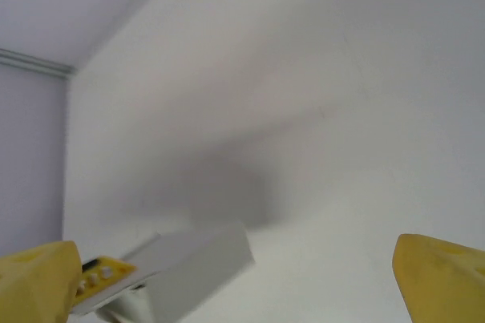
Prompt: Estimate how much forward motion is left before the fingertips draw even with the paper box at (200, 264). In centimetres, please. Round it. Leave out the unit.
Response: 9

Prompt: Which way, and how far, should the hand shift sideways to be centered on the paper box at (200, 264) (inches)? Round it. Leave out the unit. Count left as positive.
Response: 1

